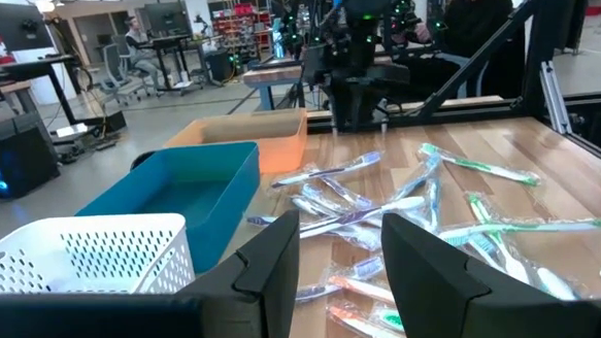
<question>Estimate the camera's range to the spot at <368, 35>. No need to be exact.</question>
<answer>48 centimetres</answer>
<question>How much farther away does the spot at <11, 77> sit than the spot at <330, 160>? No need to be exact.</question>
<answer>267 centimetres</answer>
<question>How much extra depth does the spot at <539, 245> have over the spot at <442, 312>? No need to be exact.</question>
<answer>28 centimetres</answer>
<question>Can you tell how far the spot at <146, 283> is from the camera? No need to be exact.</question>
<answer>27 centimetres</answer>
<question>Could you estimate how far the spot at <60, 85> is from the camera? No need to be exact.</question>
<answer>368 centimetres</answer>
